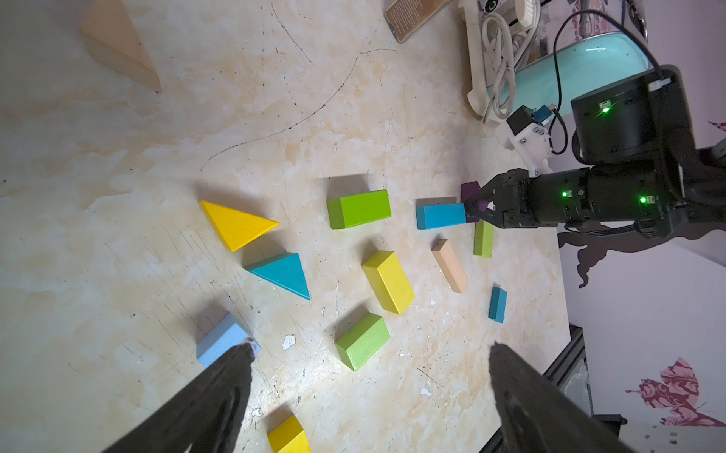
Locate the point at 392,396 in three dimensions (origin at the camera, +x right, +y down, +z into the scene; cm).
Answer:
(3.2, 19.8, 29.8)

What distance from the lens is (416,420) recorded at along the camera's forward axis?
0.32 m

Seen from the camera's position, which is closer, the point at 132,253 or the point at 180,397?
the point at 180,397

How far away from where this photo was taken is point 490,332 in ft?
1.39

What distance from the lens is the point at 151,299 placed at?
0.18 m

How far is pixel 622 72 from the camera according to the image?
36.1cm

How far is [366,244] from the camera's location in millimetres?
292

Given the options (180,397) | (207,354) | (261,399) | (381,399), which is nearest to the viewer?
(180,397)

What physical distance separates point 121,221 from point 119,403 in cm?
11.4

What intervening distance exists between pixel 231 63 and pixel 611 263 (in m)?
0.84

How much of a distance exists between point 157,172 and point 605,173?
0.40 m

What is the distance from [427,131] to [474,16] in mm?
201

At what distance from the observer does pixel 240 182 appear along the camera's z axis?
0.22m

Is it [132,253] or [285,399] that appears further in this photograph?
[285,399]

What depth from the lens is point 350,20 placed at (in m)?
0.30

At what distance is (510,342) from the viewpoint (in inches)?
18.08

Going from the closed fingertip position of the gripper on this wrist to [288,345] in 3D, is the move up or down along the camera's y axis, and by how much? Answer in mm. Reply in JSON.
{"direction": "down", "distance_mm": 60}

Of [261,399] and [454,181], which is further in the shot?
[454,181]

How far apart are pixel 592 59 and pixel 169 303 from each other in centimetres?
52.4

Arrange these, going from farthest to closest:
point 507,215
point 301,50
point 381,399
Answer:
point 507,215, point 381,399, point 301,50

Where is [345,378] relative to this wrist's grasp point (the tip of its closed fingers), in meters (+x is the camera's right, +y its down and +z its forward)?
(-0.021, 0.107, 0.169)

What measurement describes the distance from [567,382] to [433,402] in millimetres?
461

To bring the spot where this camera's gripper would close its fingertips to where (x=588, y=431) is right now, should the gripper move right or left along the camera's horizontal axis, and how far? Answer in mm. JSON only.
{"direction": "right", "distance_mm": 51}

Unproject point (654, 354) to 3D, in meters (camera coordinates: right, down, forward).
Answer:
(0.650, 0.289, 0.568)

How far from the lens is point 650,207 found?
8.73 inches

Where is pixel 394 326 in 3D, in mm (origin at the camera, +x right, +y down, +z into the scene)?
(36, 124, 307)

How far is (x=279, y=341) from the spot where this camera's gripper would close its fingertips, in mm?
164
